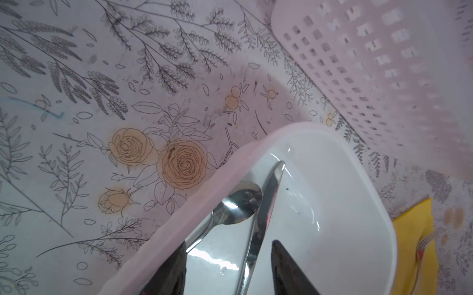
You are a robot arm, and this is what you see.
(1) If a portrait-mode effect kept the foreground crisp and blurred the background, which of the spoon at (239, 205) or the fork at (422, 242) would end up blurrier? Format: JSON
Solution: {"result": "the fork"}
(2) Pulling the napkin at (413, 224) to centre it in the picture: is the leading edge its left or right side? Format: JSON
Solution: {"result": "left"}
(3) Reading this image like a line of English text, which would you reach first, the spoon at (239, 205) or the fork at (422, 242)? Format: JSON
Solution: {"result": "the spoon"}
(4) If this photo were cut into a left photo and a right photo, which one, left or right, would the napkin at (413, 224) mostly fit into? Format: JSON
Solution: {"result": "right"}
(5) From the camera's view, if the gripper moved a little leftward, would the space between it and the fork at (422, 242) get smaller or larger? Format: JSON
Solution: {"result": "larger"}
